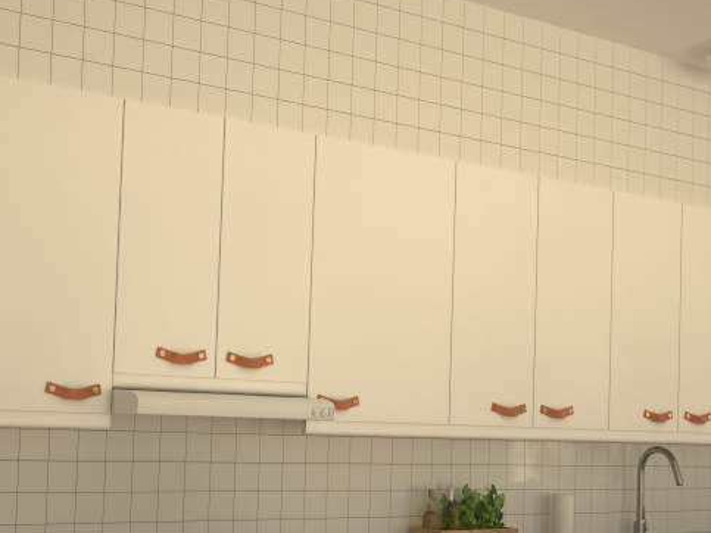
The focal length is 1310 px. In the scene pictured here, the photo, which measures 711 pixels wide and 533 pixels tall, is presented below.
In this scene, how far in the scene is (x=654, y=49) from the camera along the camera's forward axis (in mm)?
5204

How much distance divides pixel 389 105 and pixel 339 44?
0.89 feet

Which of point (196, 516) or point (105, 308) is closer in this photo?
point (105, 308)

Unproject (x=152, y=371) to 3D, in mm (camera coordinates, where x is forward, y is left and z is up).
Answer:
(3787, 594, -308)

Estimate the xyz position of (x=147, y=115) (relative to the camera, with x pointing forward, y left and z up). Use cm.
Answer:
(384, 61, 44)

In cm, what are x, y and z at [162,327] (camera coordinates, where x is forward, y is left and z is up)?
(382, 57, -18)

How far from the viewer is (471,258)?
15.0ft

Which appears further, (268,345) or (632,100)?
(632,100)

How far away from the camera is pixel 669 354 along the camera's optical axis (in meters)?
5.19

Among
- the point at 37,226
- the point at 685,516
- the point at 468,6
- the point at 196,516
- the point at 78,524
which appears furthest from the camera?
the point at 685,516

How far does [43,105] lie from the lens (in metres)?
3.64

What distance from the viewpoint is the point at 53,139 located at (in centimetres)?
365

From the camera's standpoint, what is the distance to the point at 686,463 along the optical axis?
18.8 feet

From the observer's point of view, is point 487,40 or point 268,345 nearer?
point 268,345

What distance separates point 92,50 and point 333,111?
0.86m

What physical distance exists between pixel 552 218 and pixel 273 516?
1.50 m

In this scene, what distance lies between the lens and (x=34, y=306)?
3579 mm

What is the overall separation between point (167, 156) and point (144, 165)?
8 centimetres

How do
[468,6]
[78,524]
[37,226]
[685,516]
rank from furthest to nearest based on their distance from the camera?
[685,516] → [468,6] → [78,524] → [37,226]

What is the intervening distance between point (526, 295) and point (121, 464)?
5.24 ft

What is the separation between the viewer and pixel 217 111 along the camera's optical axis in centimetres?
400

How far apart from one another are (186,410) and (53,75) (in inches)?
39.8

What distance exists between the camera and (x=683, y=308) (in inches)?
207
